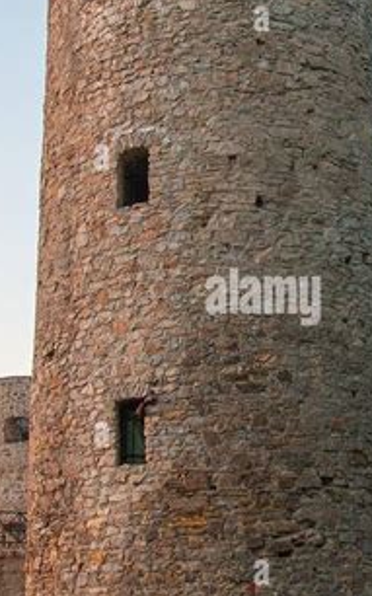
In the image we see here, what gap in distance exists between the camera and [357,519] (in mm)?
12640

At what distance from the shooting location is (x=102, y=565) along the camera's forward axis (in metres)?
12.7

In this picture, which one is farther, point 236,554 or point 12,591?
point 12,591

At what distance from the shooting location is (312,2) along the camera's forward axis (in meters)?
14.4

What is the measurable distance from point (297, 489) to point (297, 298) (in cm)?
236

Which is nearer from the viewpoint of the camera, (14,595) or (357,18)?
(357,18)

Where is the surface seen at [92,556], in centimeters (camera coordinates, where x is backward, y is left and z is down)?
(-1284, 113, 313)

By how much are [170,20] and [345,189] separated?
320 centimetres

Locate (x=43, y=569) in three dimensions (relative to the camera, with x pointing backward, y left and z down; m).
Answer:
(-13.58, 1.81, 3.48)

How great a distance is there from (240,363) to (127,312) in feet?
5.30

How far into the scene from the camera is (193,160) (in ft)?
44.1

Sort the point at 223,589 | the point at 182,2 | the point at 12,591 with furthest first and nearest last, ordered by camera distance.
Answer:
the point at 12,591 → the point at 182,2 → the point at 223,589

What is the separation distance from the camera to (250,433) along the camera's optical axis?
1252 cm

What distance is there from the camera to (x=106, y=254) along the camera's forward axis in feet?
45.3

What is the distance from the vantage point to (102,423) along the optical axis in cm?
1321

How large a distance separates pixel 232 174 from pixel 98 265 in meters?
2.13

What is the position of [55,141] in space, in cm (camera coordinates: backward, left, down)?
(-1516, 182, -219)

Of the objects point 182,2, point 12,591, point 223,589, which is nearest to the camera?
point 223,589

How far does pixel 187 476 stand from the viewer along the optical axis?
40.9ft

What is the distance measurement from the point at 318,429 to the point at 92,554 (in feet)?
10.3

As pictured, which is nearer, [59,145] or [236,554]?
[236,554]

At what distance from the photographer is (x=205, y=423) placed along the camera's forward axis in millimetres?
12578

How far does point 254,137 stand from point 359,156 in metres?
1.59
